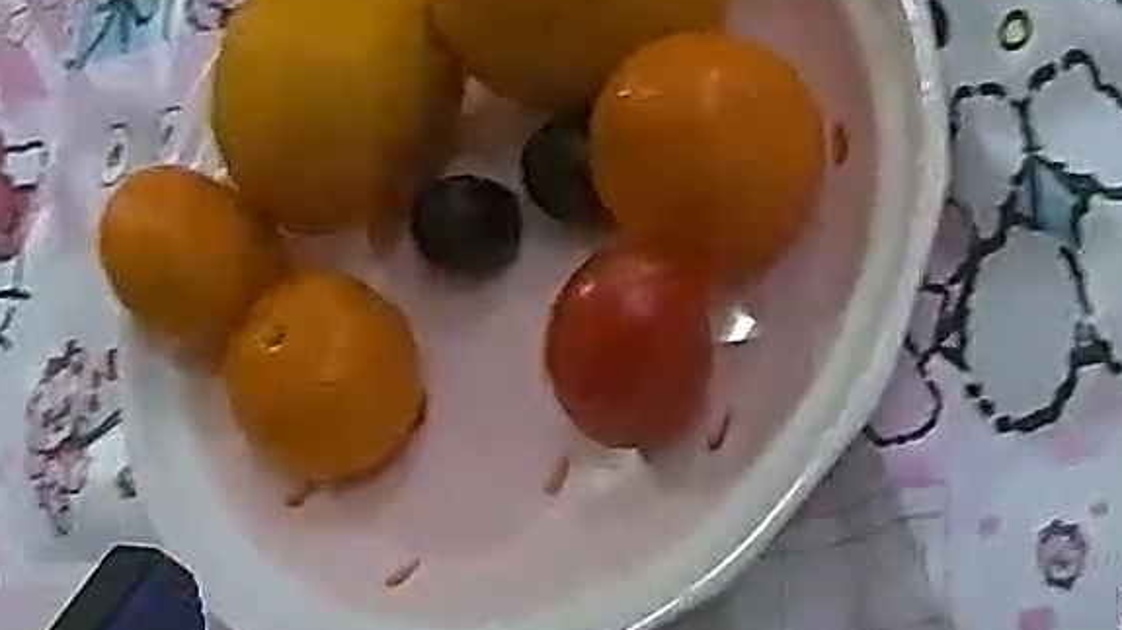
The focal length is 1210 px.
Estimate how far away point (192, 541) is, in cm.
23.7
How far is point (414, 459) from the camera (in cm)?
25.0
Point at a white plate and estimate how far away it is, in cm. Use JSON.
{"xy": [582, 564], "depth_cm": 21.3}
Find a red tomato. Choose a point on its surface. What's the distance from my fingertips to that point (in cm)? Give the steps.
Where the fingertips would meet: pixel (673, 560), depth ≈ 12.9 cm
Red tomato: pixel (631, 346), depth ≈ 20.7 cm
Forward = object depth - fingertip depth = 20.7 - 12.9 = 7.8 cm
Right of the fingertips ≈ -0.7 cm
Down from the fingertips ≈ -1.6 cm
Total distance = √(forward² + right² + down²) = √(7.8² + (-0.7)² + (-1.6)²) = 8.0 cm
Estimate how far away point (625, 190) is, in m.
0.22
